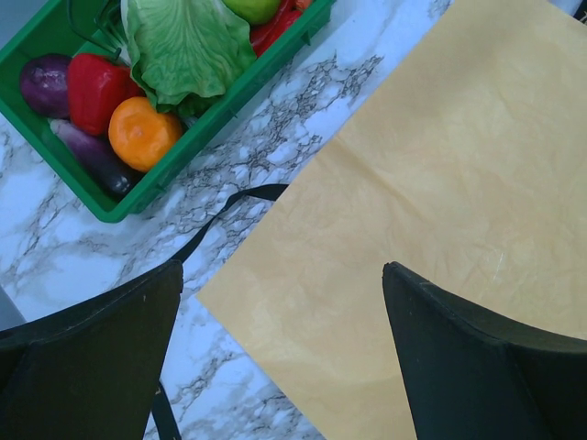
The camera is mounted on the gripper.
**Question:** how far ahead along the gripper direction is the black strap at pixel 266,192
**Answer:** 22.5 centimetres

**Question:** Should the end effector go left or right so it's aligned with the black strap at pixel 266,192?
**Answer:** left

